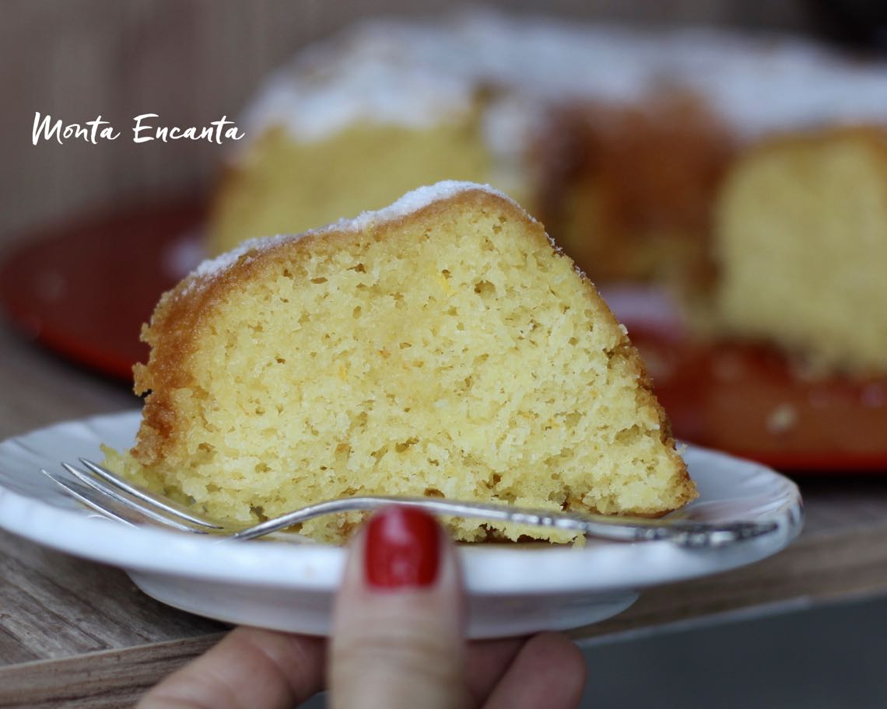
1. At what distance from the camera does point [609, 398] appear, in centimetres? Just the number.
33.9
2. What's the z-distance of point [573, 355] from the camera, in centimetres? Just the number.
33.9
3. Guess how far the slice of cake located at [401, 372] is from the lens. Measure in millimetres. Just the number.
340
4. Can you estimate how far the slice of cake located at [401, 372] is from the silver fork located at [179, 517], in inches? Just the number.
2.0
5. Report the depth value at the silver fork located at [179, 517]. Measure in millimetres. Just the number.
329
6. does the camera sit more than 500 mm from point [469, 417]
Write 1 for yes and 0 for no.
0
